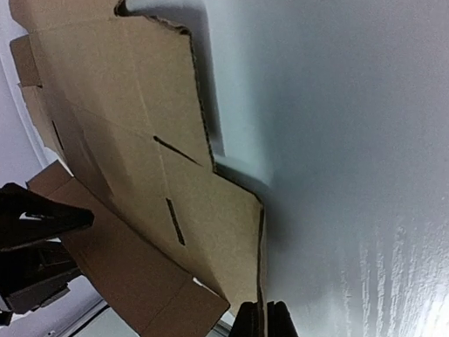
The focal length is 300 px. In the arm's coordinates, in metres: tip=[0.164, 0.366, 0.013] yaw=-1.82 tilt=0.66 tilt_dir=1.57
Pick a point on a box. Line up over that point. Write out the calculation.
Box: pixel (110, 85)
Spot straight below the gripper: (292, 282)
Offset right in the picture: about -0.093 m
Offset up in the picture: about 0.058 m
Picture right, in the arm's axes = (cos(yaw), sin(yaw)) = (cos(-1.82), sin(-1.82)) = (-0.247, -0.969)
Picture up, in the arm's axes = (-sin(yaw), cos(yaw)) = (0.969, -0.247)
Move = offset right * picture right + offset up * picture up = -0.093 * (-0.247, -0.969) + 0.058 * (0.969, -0.247) = (0.079, 0.076) m
New position = tip + move = (0.164, 0.366) + (0.079, 0.076) = (0.243, 0.442) m
Distance to move = sqrt(0.079^2 + 0.076^2) = 0.110 m
Already lined up (within 0.02 m)? 0.110 >= 0.02, so no
